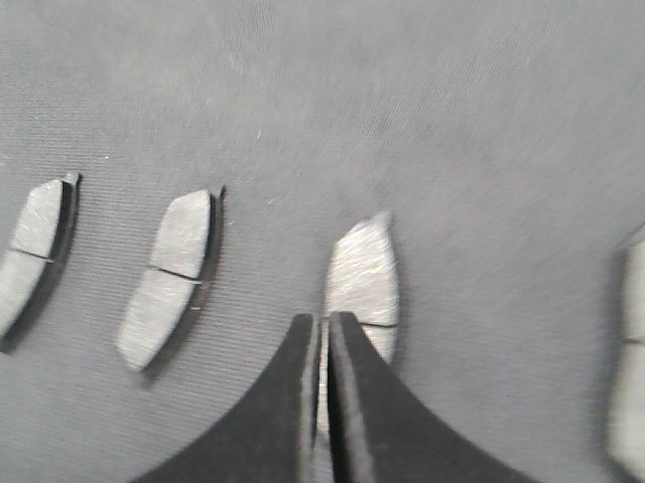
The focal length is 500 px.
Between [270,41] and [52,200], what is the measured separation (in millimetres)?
162

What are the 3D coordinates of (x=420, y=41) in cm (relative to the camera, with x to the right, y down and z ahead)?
(5.1, -10.0, 27.0)

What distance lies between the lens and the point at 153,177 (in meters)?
0.300

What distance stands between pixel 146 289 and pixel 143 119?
0.113 meters

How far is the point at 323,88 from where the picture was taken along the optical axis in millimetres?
281

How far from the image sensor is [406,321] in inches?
9.19

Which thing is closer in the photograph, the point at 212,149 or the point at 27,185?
the point at 212,149

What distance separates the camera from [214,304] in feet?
0.873

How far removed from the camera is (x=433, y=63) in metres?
0.264

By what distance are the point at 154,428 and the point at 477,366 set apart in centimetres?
16.4

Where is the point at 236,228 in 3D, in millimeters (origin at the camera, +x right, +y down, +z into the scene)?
(-49, 1, 274)

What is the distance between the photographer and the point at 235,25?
1.020ft

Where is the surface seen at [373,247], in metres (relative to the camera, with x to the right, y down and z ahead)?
(0.023, 0.010, 0.238)

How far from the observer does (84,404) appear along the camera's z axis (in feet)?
0.901

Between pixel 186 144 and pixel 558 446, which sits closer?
pixel 558 446

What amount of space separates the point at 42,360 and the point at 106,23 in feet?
0.736

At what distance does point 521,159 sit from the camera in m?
0.237

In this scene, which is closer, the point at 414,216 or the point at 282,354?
the point at 282,354

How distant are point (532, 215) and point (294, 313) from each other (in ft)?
0.400

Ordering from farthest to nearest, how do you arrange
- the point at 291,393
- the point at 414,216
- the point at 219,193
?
the point at 219,193 → the point at 414,216 → the point at 291,393

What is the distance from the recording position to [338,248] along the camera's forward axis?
0.248 metres

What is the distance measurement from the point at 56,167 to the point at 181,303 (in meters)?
0.143

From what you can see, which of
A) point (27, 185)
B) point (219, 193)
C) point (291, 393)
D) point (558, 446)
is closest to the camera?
point (291, 393)
